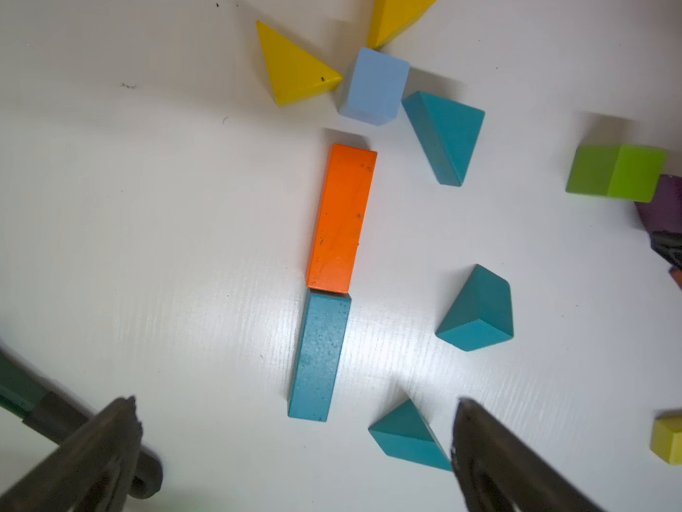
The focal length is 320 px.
> Not the length, the width: how wide is the teal bar seen at (318, 354)? In centimetres, please. Leave out the unit.
2.9
> From this vantage point, how far off is the orange bar seen at (342, 219)? In centimetres, please. Leave out the unit.
20.8
> What's the 3D distance the orange bar seen at (342, 219) to the teal wedge seen at (445, 135)? In centimetres, please. Leave out the unit.
7.5
> Which has the larger depth value, the pale-blue cube or the teal bar seen at (318, 354)?
teal bar
> How long do you think the teal bar seen at (318, 354) is? In centimetres, please. Leave out the unit.
9.0
